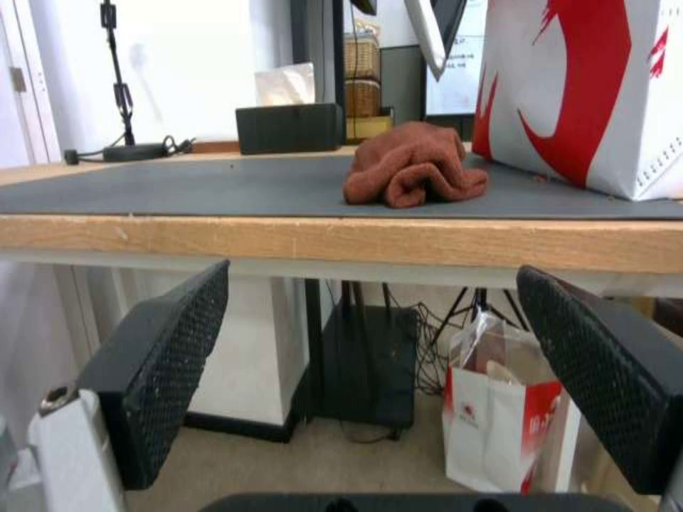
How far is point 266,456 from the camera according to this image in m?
1.127

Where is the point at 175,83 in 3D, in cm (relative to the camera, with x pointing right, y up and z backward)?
(-47.4, 37.2, -96.7)

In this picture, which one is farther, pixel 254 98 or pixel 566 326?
pixel 254 98

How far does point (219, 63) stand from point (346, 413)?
0.895 meters

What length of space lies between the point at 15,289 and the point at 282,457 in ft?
2.666

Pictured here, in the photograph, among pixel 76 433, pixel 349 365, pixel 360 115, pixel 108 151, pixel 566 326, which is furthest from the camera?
pixel 360 115

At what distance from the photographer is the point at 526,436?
899mm

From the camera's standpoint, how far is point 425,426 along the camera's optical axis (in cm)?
118.2

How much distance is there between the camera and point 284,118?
775 mm

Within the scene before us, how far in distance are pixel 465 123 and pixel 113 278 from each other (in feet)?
7.559

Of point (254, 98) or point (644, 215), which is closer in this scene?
point (644, 215)

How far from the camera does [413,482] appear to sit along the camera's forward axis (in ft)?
3.351

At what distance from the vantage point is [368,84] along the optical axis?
7.792 feet

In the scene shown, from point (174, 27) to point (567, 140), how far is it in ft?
3.244

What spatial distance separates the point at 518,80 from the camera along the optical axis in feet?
1.240

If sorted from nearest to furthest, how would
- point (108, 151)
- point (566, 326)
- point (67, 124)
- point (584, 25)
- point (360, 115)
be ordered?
point (566, 326) → point (584, 25) → point (108, 151) → point (67, 124) → point (360, 115)

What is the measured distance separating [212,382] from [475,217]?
44.90 inches

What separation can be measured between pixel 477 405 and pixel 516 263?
32.27 inches

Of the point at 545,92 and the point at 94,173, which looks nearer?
the point at 545,92

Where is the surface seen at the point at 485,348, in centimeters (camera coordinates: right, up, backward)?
(47.6, -22.4, -114.7)

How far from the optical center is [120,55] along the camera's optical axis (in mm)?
978

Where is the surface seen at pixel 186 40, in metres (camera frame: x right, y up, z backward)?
(-0.426, 0.448, -0.933)

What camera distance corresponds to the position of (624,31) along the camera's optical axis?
251 millimetres
